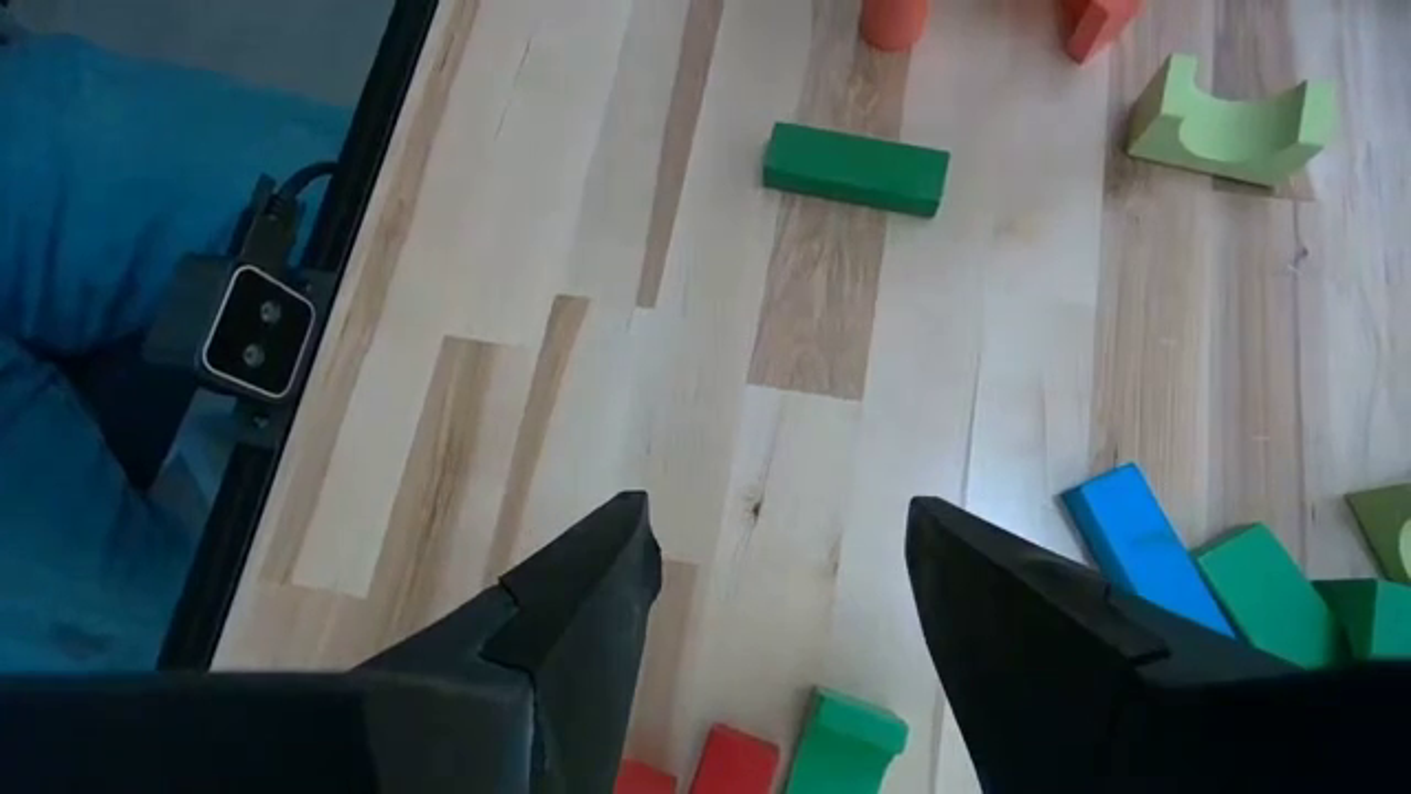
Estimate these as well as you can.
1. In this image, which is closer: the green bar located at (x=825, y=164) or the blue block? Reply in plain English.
The blue block is nearer.
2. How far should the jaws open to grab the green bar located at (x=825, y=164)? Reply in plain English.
I'd estimate 2.7 cm.
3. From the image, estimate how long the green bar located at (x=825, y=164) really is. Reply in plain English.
That's around 7.3 cm.
